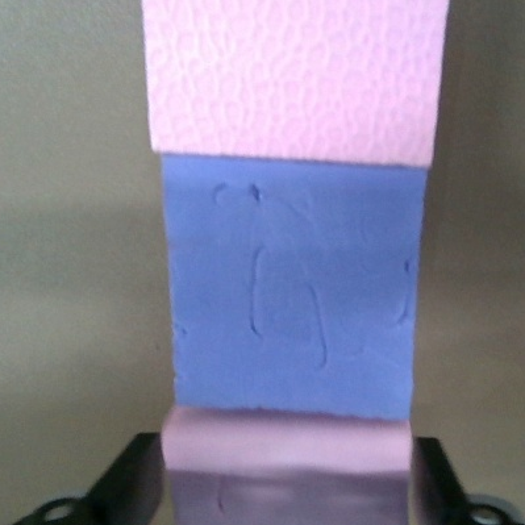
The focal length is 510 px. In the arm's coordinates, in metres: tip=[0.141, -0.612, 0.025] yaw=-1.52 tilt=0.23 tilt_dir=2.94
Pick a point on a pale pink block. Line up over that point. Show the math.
Pale pink block: pixel (284, 508)
Spot straight below the gripper: (287, 469)
Error right in the picture ≈ 0.004 m
Error up in the picture ≈ 0.014 m, ignoring height (the point only appears below the landing spot because of the viewpoint)
Picture right, in the arm's axes = (cos(yaw), sin(yaw)) = (cos(-1.52), sin(-1.52)) = (0.051, -0.999)
Picture up, in the arm's axes = (-sin(yaw), cos(yaw)) = (0.999, 0.051)
Move = error right * picture right + error up * picture up = 0.004 * (0.051, -0.999) + 0.014 * (0.999, 0.051) = (0.014, -0.003) m
Target = tip + move = (0.141, -0.612) + (0.014, -0.003) = (0.155, -0.615) m
Distance to move = sqrt(0.014^2 + (-0.003)^2) = 0.014 m
Lined up to begin with (within 0.02 m)? 0.014 < 0.02, so yes
